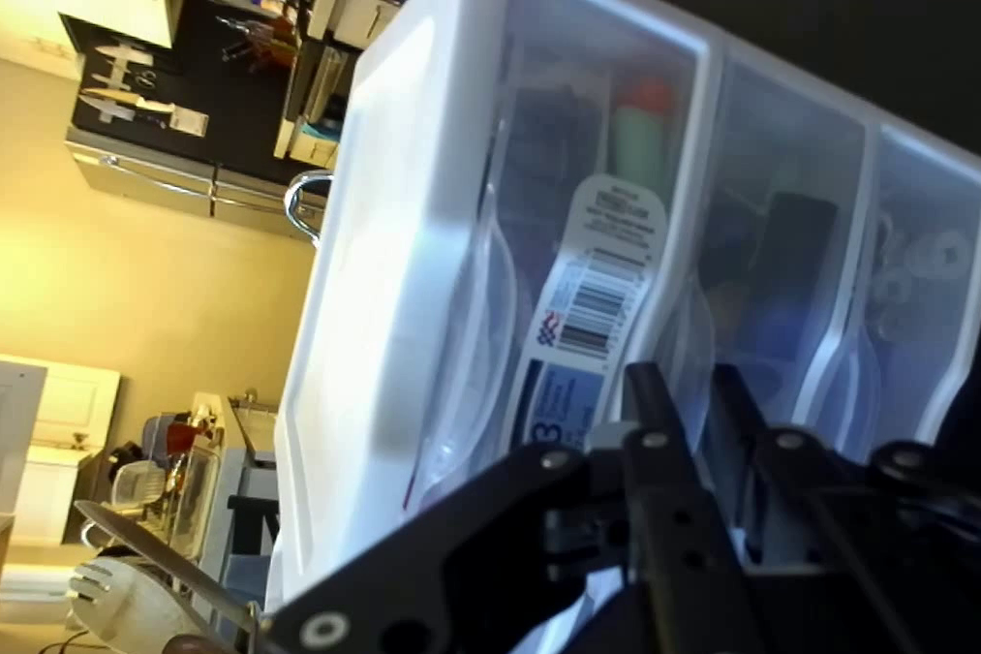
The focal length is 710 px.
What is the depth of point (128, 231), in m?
3.42
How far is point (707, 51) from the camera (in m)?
0.17
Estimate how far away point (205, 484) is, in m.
1.65
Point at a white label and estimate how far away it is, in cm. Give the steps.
Pixel: (604, 269)
Edges: (537, 306), (627, 337)
Apparent size = sqrt((627 - 537)^2 + (337 - 306)^2) = 95 px
Real size: about 2.2 cm
Distance = focal length * real size / apparent size = 710 * 2.2 / 95 = 16.4 cm
